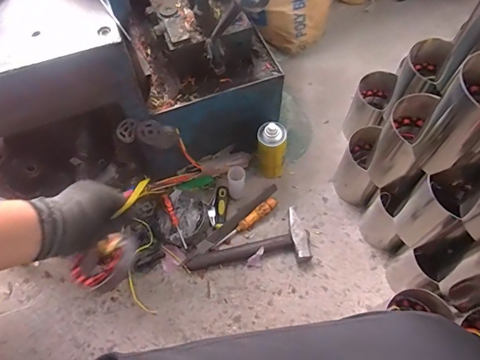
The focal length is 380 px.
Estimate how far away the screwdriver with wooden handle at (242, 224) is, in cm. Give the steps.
Edges: (212, 249), (275, 198)
Actual size across the view: about 18.7 cm
Apparent size = sqrt((275 - 212)^2 + (249 - 198)^2) = 81 px
Distance from the camera = focal length * actual size / apparent size = 380 * 18.7 / 81 = 87.7 cm
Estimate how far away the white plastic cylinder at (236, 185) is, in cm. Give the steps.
Edges: (236, 166), (236, 199)
Actual size across the view: about 7.9 cm
Apparent size = 199 - 166 = 33 px
Distance from the camera = focal length * actual size / apparent size = 380 * 7.9 / 33 = 91.0 cm
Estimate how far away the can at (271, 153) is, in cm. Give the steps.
Edges: (271, 121), (271, 178)
Actual size across the view: about 13.2 cm
Apparent size = 178 - 121 = 57 px
Distance from the camera = focal length * actual size / apparent size = 380 * 13.2 / 57 = 88.0 cm
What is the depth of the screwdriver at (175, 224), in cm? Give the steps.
Edges: (165, 194), (185, 249)
Actual size across the view: about 13.0 cm
Apparent size = sqrt((185 - 165)^2 + (249 - 194)^2) = 59 px
Distance from the camera = focal length * actual size / apparent size = 380 * 13.0 / 59 = 83.7 cm
